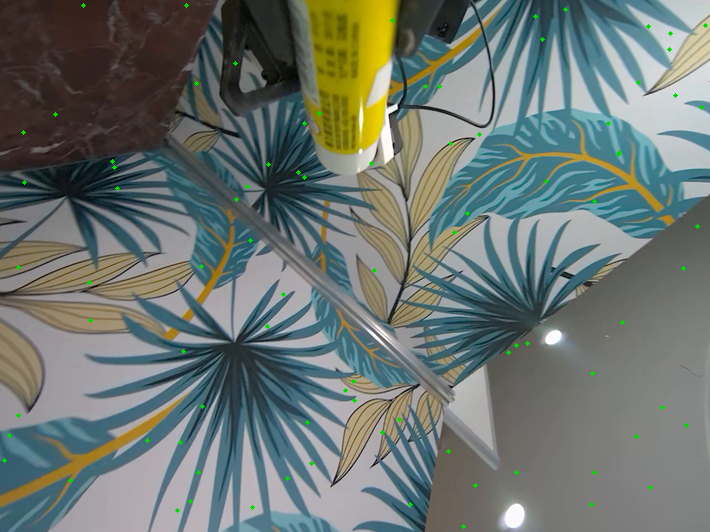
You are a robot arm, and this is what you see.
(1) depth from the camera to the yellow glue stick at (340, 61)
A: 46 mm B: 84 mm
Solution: B
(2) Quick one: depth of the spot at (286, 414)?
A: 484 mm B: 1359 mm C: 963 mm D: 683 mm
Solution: D
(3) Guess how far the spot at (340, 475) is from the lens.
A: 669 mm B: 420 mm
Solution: A
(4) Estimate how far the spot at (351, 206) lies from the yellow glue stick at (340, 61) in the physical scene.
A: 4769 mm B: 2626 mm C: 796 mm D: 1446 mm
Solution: C
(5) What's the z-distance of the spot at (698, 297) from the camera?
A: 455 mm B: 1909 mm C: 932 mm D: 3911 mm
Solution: B
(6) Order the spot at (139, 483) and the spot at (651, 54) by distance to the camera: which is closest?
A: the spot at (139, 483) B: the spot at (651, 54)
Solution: A
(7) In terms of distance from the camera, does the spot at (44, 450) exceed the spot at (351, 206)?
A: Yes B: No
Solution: B
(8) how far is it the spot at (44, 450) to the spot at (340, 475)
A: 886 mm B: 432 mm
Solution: B
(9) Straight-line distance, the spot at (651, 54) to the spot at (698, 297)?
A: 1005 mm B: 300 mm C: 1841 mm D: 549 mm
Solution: C
